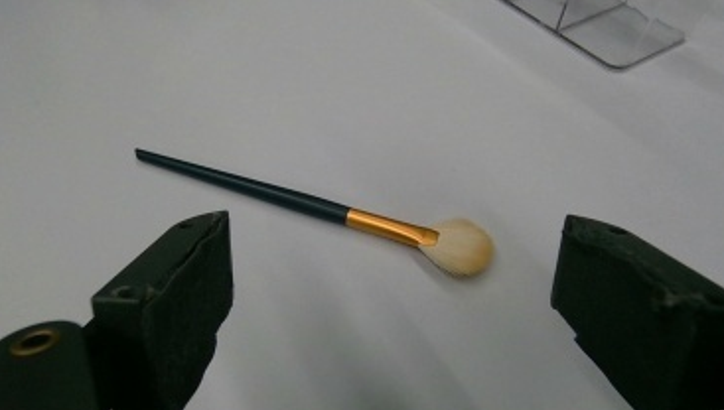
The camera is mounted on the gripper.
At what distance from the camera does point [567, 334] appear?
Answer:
Point [567, 334] sits about 5.7in away.
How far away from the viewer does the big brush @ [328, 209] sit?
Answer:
Estimated at 6.7in.
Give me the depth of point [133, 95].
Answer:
Around 9.0in.
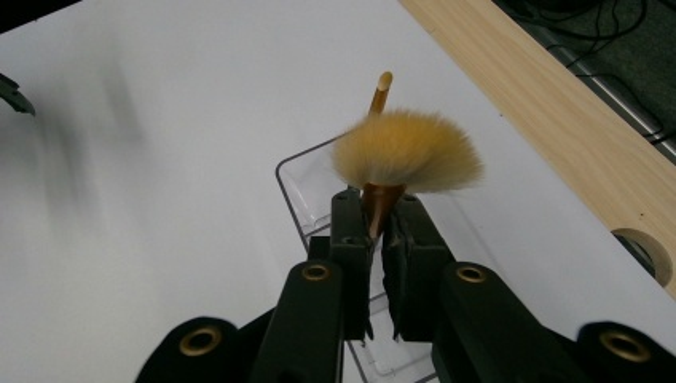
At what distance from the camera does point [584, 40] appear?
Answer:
Point [584, 40] sits about 47.6in away.
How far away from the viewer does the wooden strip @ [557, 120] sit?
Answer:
Estimated at 13.0in.
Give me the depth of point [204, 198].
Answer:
Around 12.1in.
